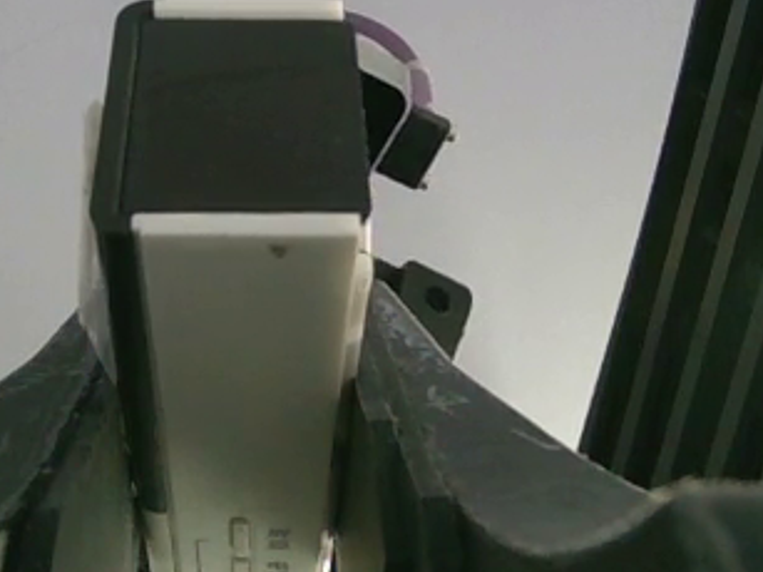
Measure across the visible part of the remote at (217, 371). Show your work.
Actual size ~ 2.3 cm
Edge pixels: (106, 369), (350, 374)
Size in pixels = sqrt((350 - 106)**2 + (374 - 369)**2) = 244 px
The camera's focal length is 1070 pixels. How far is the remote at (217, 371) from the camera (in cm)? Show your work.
Distance from the camera = focal length * actual size / size in pixels = 1070 * 2.3 / 244 = 10.1 cm
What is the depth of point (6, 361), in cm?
83.0
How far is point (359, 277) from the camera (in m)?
0.092
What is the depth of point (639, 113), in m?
0.903
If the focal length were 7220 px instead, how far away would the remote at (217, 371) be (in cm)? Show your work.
Distance from the camera = focal length * actual size / size in pixels = 7220 * 2.3 / 244 = 68.1 cm
